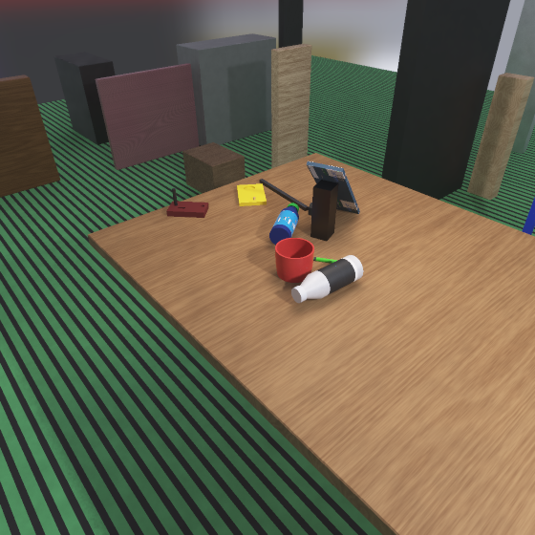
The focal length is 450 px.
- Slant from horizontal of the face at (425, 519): 0°
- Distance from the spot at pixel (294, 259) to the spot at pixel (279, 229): 14.5 cm
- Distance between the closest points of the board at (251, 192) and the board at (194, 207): 7.9 cm
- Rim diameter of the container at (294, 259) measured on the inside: 7.2 cm
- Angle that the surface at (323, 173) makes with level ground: 49°
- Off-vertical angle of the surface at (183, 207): 87°
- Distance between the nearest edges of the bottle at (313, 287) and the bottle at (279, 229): 13.9 cm
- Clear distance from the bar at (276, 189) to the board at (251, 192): 0.9 cm
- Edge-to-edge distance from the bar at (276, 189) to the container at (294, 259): 23.1 cm
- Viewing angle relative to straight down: 54°
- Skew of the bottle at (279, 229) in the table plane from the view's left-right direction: 75°
